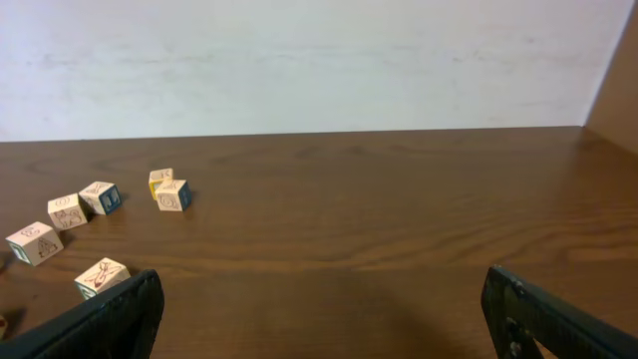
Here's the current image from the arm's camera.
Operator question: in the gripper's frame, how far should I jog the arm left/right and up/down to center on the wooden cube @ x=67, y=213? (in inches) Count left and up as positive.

(+11.3, -4.7)

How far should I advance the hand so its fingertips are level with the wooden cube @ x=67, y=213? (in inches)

9.6

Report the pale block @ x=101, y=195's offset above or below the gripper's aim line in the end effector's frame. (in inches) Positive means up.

-4.3

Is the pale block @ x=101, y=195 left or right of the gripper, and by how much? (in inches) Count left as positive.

+10.3

